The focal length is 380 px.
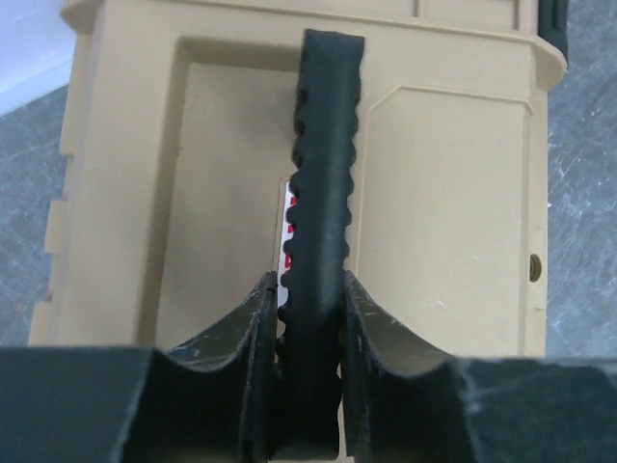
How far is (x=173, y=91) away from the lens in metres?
0.16

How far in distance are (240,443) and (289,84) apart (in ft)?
0.49

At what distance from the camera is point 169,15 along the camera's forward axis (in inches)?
6.37

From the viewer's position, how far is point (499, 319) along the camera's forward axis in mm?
157

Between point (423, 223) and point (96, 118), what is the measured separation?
143 millimetres

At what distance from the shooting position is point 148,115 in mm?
157

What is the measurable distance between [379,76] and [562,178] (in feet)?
1.08

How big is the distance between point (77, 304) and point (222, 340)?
9.8cm

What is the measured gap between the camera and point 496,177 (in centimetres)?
16.4

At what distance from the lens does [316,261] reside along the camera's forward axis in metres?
0.11

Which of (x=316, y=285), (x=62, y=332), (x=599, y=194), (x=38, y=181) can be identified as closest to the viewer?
(x=316, y=285)

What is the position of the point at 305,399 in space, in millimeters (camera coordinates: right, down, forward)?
(-3, 48, 107)

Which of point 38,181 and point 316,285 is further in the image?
point 38,181

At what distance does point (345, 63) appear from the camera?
4.68 inches

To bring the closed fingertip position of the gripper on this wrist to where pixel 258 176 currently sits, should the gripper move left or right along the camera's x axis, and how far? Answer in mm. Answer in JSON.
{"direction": "left", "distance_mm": 23}

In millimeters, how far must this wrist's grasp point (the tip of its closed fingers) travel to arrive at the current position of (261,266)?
26

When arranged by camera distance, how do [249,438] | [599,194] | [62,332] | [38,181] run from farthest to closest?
[599,194] → [38,181] → [62,332] → [249,438]

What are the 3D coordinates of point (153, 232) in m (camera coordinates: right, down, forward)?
(-0.066, 0.000, 0.155)

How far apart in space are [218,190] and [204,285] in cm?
4.2

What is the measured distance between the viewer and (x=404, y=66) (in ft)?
0.54

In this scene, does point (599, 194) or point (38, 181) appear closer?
point (38, 181)

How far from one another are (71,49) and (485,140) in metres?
0.40

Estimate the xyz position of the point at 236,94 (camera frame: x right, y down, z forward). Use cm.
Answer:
(-3.5, -6.3, 17.2)

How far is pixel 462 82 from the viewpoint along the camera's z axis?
6.57 inches

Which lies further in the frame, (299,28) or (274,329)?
(299,28)

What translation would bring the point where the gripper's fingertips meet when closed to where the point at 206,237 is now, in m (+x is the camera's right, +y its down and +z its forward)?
(-0.045, -0.017, 0.016)

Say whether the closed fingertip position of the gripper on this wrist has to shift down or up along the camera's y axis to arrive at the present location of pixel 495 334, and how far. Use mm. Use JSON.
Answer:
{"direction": "down", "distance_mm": 23}
